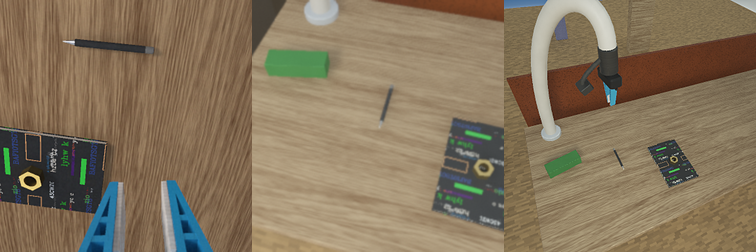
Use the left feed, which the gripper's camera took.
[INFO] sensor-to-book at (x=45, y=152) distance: 459 mm
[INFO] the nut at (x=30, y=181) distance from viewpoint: 480 mm
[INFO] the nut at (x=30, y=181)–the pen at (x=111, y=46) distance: 255 mm
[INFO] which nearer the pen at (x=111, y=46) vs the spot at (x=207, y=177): The pen at (x=111, y=46)
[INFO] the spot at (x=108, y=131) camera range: 446 mm
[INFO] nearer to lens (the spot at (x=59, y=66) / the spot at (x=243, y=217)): The spot at (x=59, y=66)
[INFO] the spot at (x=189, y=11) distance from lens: 358 mm
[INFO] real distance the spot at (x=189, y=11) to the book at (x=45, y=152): 289 mm
